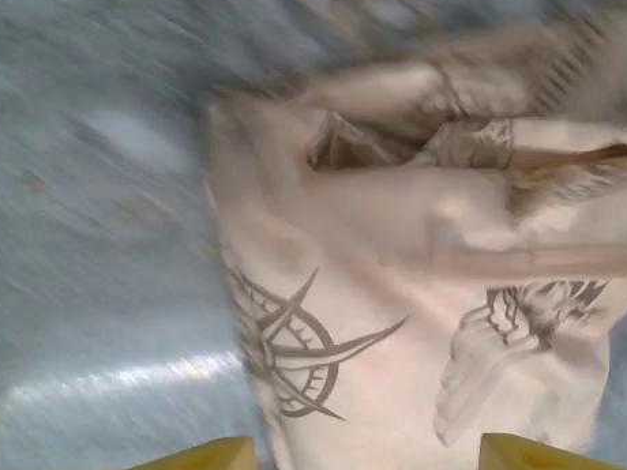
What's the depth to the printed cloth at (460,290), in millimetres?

192mm.

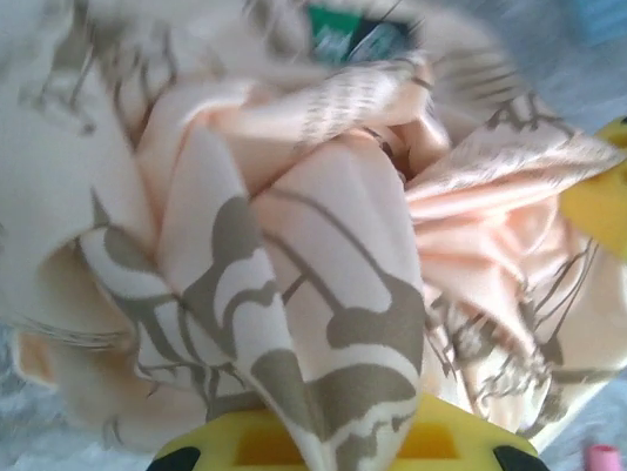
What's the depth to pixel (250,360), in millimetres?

72mm.

